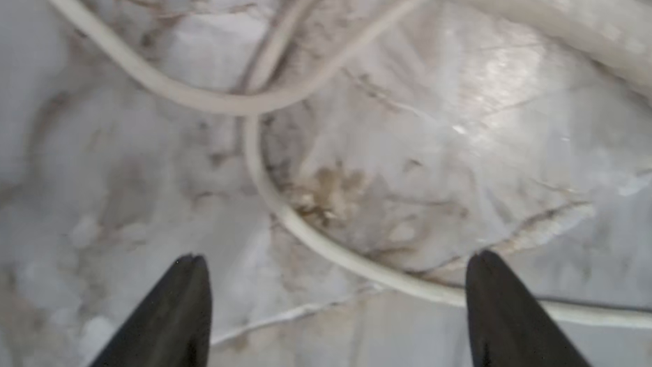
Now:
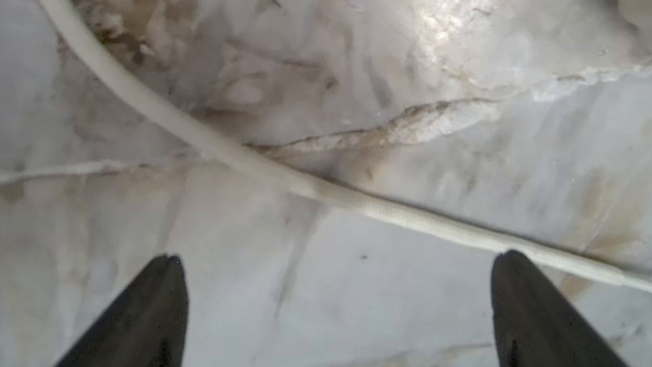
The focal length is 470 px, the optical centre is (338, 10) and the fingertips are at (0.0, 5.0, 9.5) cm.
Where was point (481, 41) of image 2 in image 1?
[570, 159]
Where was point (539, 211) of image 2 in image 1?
[648, 284]
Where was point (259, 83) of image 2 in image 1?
[412, 223]
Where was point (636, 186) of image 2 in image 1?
out of view
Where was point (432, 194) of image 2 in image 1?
[557, 285]
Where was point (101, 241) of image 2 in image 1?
out of view
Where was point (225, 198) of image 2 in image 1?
[397, 319]
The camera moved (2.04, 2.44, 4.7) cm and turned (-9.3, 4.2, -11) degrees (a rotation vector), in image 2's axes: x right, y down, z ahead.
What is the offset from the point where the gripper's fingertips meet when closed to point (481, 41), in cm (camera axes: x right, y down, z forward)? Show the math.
Match in image 1: (570, 159)
Lens distortion: small, but non-square pixels can throw off triangulation
Depth ≈ 11.2 cm
Right of the camera = (x - centre x) · depth / focal length = (481 - 338) · 11.2 / 470 = 3.4 cm
Down from the camera = (y - centre y) · depth / focal length = (41 - 10) · 11.2 / 470 = 0.7 cm
From the fingertips = (right, down, depth) - fingertips = (3.4, 0.7, 11.2) - (0.0, 5.0, 9.5) = (3.4, -4.3, 1.7) cm
Would closing now pinch that exact spot? no
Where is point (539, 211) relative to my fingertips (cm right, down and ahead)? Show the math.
Match in image 1: (648, 284)
Lens distortion: small, but non-square pixels can throw off triangulation
Depth ≈ 13.3 cm
Right of the camera ≈ 5.7 cm
Down from the camera ≈ 5.3 cm
From the fingertips = (right, down, depth) - fingertips = (5.7, 5.3, 13.3) - (0.0, 5.0, 9.5) = (5.7, 0.3, 3.8) cm
Would closing now pinch that exact spot? no
